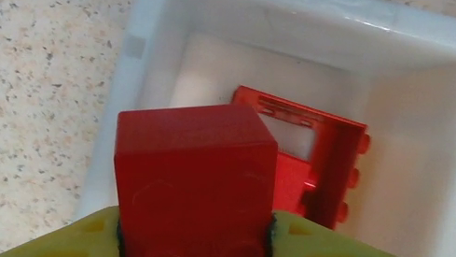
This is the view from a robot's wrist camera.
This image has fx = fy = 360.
1. Along the approach vector, what's the offset from the TCP to the white bin seen at x=138, y=51? (Unit: cm)
4.4cm
2. As seen by the hand camera, should the hand move up or down to line up on the white bin seen at x=138, y=51?
up
3. Check whether the red brick seen at x=194, y=173 sits less than 1.5cm away from the jaw tips. (Y/N)
N
4. sideways move needed to align with the white bin seen at x=138, y=51? (Unit: cm)
1.9cm left
